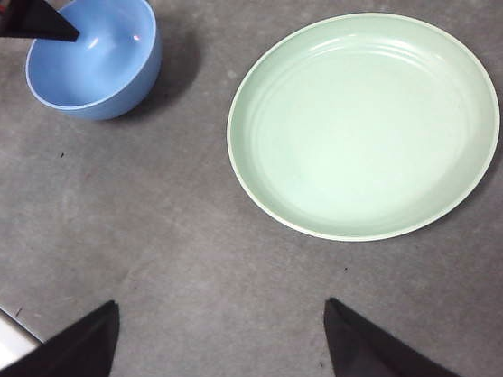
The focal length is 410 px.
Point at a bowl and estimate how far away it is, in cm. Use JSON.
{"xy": [97, 68], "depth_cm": 43.2}
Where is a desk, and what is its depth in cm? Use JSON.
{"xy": [196, 252], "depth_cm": 34.4}
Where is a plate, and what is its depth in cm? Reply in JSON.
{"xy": [363, 122], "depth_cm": 33.8}
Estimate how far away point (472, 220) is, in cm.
29.6
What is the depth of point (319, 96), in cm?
35.7
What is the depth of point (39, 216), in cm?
40.1
